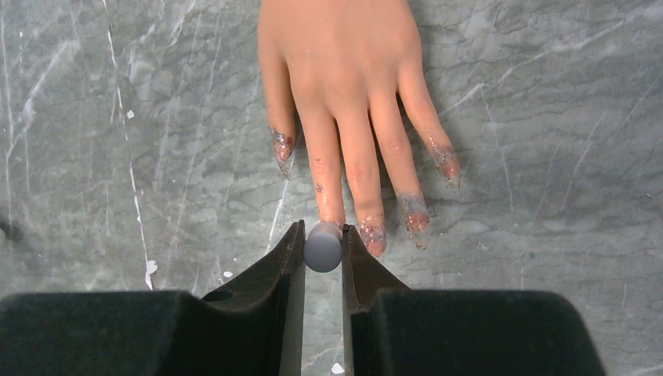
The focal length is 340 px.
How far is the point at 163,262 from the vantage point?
0.28 metres

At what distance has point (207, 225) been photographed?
0.26 meters

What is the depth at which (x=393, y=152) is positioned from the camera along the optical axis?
0.577 ft

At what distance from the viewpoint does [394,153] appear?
6.93 inches

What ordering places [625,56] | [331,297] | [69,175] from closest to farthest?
[625,56] → [331,297] → [69,175]

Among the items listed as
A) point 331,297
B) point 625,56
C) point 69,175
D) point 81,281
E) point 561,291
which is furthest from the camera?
point 81,281

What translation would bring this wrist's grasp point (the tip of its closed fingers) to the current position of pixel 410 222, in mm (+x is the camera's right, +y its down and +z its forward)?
(44, 0, 30)

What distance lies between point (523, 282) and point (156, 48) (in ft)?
0.91

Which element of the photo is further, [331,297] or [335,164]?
[331,297]

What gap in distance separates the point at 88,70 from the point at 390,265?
272 mm

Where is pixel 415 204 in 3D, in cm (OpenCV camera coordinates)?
(4.1, 0.9, 17.8)

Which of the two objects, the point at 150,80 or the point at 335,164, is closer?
the point at 335,164

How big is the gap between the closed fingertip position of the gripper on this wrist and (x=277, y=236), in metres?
0.10

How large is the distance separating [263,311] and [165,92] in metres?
0.23

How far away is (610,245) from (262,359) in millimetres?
183

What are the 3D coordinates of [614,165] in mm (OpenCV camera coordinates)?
(132, -10, 160)

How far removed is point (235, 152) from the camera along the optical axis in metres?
0.23

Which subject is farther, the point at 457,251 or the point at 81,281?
the point at 81,281

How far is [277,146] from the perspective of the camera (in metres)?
0.20

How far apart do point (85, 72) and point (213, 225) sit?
160mm

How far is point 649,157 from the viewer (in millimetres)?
155

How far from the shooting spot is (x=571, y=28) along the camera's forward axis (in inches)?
6.07

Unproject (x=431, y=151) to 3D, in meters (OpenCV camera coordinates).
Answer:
(0.047, -0.018, 0.172)

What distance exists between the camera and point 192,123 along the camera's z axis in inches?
9.43

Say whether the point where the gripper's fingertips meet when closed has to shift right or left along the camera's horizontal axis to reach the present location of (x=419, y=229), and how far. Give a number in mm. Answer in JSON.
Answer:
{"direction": "right", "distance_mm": 49}

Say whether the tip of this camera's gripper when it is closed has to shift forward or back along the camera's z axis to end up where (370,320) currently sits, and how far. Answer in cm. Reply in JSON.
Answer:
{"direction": "back", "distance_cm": 10.8}

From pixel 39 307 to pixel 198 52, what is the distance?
0.23 m
